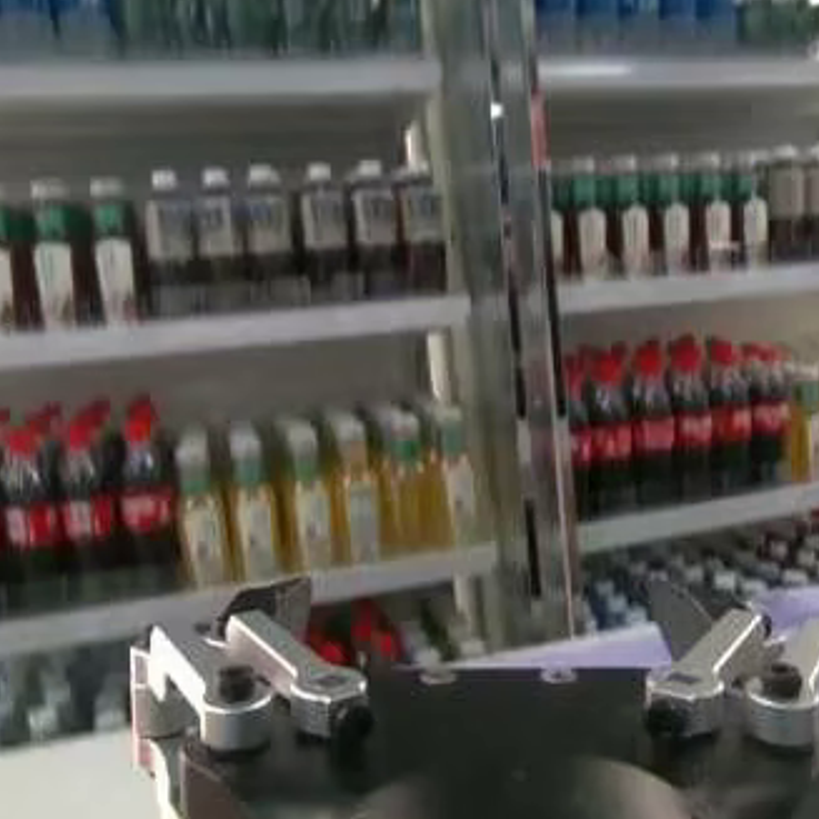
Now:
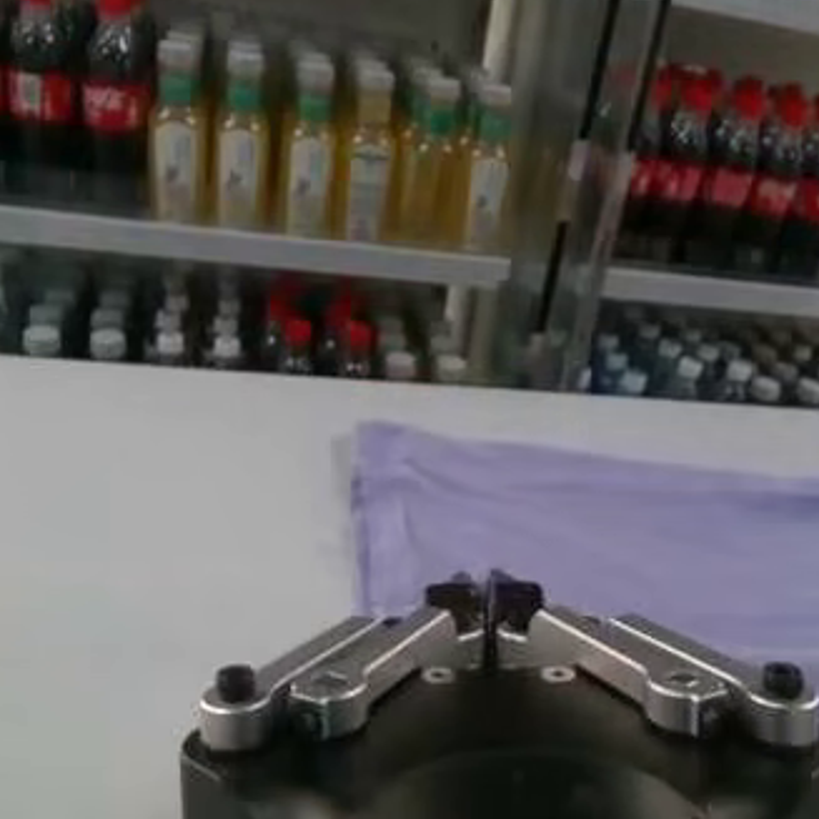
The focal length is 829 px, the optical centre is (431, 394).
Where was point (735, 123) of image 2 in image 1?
[644, 383]
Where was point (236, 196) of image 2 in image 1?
[258, 554]
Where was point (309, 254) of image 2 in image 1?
[326, 585]
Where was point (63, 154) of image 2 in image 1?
[112, 558]
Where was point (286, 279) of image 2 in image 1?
[311, 612]
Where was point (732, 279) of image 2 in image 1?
[688, 505]
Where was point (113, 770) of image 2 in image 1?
out of view
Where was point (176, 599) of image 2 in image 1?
out of view
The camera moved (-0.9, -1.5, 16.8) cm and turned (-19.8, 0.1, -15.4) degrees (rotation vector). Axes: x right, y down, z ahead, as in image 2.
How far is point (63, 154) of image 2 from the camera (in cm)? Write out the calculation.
In image 1: (112, 558)
Lens distortion: small
With the camera's turn undone = (112, 558) rotated by (19.8, -0.1, 15.4) degrees = (114, 180)
Parallax in x = 114 - 63 = 51 px
Pixels from centre = 114 - 431 = -317 px
Depth = (focal length * move right - pixels from centre * move ahead) / parallax = (829 * (-0.9) - (-317) * 16.8) / 51 = (-746.1 - (-5325.6)) / 51 = 4579.5 / 51 = 89.8 cm
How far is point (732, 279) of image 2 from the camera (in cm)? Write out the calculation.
In image 1: (688, 505)
Lens distortion: small
With the camera's turn undone = (688, 505) rotated by (19.8, -0.1, 15.4) degrees = (686, 284)
Parallax in x = 686 - 732 = -46 px
Pixels from centre = 686 - 431 = 255 px
Depth = (focal length * move right - pixels from centre * move ahead) / parallax = (829 * (-0.9) - 255 * 16.8) / (-46) = (-746.1 - 4284) / (-46) = -5030.1 / (-46) = 109.4 cm
